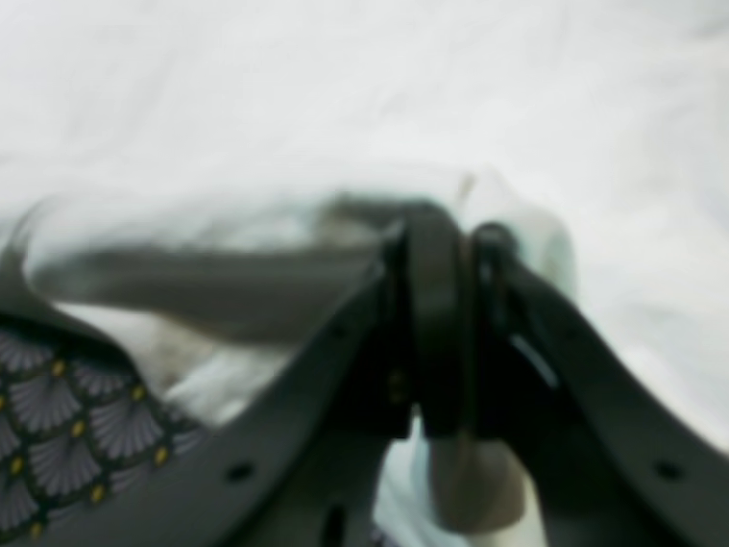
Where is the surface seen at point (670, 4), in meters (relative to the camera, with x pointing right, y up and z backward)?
(0.120, 0.106, -0.192)

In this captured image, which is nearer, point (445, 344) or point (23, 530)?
point (445, 344)

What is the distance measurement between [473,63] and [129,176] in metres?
0.156

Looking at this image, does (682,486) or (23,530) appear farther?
(23,530)

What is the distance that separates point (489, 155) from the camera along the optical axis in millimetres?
199

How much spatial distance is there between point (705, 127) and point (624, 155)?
0.101ft

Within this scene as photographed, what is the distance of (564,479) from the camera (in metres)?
0.072

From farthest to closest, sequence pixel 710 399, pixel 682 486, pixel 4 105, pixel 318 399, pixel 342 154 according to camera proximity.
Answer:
pixel 4 105 → pixel 342 154 → pixel 710 399 → pixel 318 399 → pixel 682 486

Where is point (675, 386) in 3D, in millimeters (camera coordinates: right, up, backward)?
(103, -38, -158)

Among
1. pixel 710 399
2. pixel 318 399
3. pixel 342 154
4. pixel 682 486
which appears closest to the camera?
pixel 682 486

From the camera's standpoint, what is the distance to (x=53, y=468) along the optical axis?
0.755 feet

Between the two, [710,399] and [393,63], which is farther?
[393,63]

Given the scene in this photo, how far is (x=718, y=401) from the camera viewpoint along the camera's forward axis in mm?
153

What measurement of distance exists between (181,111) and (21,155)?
0.079 metres

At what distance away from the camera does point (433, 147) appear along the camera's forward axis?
208 millimetres

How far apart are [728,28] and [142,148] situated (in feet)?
0.811

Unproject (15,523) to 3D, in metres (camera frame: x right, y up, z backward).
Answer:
(-0.134, -0.098, -0.229)

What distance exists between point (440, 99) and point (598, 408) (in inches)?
6.79

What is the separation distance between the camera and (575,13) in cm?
20.4

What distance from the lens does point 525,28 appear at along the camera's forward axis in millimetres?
209

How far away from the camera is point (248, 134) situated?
238 mm

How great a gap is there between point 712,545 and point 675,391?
137 millimetres

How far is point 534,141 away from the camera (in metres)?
0.195
